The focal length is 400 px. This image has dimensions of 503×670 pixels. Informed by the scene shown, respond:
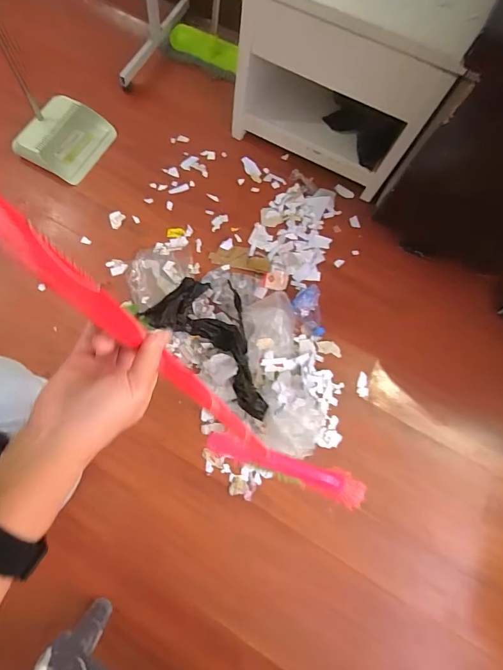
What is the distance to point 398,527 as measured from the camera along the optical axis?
111.9 cm

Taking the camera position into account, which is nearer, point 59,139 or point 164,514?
point 164,514

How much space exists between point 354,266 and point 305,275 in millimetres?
164

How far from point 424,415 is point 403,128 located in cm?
79.1

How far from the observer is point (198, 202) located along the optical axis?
1277 mm

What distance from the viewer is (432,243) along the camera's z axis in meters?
1.228

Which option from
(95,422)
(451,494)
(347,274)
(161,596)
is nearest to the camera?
(95,422)

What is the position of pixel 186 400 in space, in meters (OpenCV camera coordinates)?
(-0.185, 0.174, 1.125)

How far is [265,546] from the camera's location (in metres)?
1.060

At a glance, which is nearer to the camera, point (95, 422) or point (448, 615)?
point (95, 422)

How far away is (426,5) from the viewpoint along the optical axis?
0.874 m

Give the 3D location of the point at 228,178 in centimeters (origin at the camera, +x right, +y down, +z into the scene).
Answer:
(-7.9, -54.3, 130.5)

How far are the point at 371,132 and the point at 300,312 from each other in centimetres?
57.8

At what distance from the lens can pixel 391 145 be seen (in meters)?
1.094

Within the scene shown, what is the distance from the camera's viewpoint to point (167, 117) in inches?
52.74

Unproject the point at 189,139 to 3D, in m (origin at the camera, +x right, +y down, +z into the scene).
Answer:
(-0.219, -0.698, 1.321)

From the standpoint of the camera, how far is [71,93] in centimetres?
122.1

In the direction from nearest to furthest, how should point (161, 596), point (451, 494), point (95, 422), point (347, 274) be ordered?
point (95, 422) → point (161, 596) → point (451, 494) → point (347, 274)

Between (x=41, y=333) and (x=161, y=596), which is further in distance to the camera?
(x=41, y=333)

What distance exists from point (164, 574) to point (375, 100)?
129.2 cm

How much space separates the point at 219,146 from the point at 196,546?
121.4 centimetres

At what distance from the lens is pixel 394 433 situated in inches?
45.77

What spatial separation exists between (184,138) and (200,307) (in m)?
0.630
